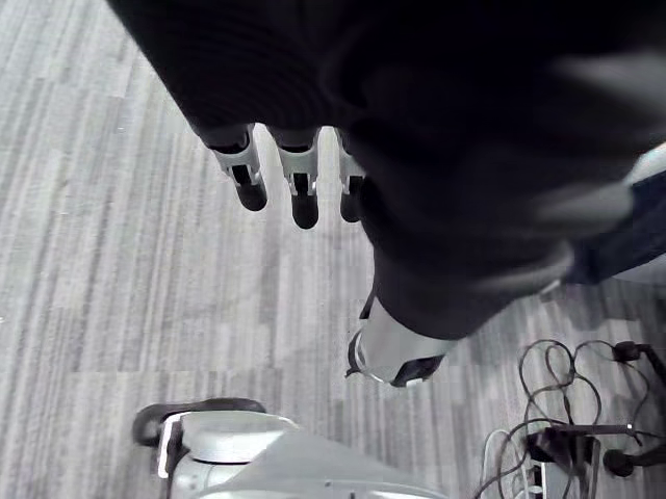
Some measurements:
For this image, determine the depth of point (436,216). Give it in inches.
About 2.7 in
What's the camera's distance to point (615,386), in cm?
About 98.6 cm
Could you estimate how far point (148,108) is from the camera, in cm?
About 61.3 cm
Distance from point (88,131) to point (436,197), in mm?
About 728 mm
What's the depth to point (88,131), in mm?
About 566 mm
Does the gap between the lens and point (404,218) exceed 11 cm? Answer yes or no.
No
